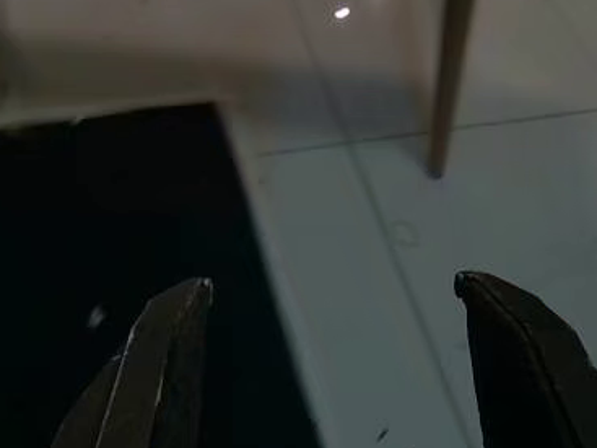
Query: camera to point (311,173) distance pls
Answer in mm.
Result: It's 958 millimetres away.
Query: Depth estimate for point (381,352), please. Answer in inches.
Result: That's 32.5 inches.
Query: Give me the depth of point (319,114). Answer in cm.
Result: It's roughly 102.2 centimetres from the lens.
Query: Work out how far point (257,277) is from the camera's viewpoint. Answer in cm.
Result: 86.0 centimetres, roughly.
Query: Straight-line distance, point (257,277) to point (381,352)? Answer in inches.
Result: Somewhere around 7.2 inches.
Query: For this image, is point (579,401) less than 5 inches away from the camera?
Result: yes
